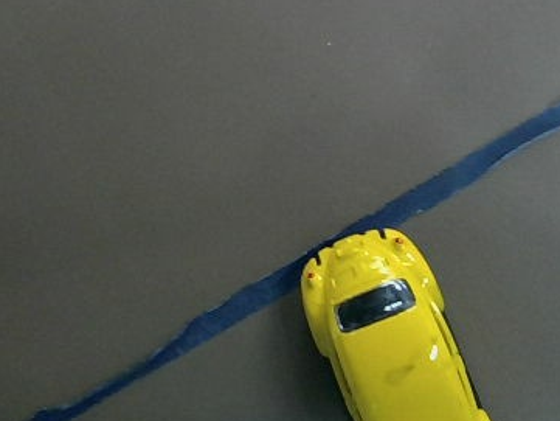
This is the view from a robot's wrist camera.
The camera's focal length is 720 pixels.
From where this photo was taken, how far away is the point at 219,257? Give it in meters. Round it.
0.27

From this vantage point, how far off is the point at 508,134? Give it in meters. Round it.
0.26

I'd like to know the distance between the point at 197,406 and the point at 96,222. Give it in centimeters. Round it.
8

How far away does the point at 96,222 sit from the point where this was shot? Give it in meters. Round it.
0.27

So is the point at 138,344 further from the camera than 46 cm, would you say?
Nope.

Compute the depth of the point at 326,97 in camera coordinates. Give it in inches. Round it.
10

